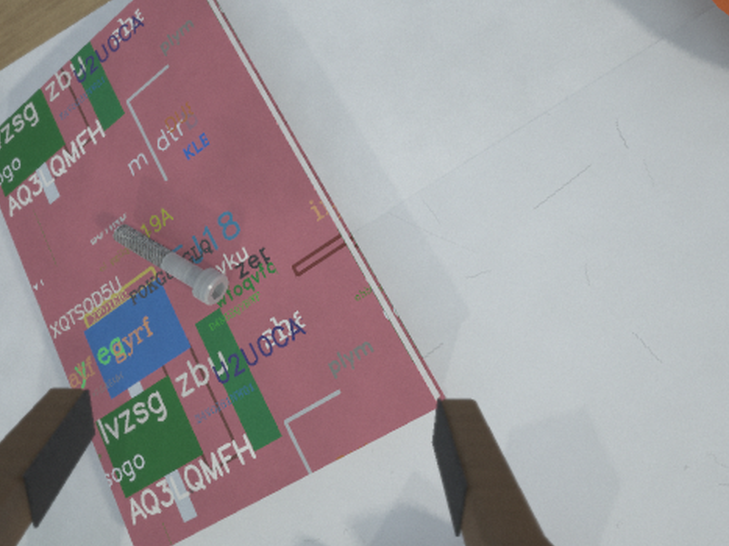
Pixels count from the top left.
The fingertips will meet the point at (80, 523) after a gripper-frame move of 12.8 cm left, 18.4 cm down and 14.2 cm forward.
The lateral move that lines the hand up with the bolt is 6.0 cm left.
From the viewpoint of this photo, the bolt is 24.0 cm away.
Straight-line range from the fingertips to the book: 16.7 cm.
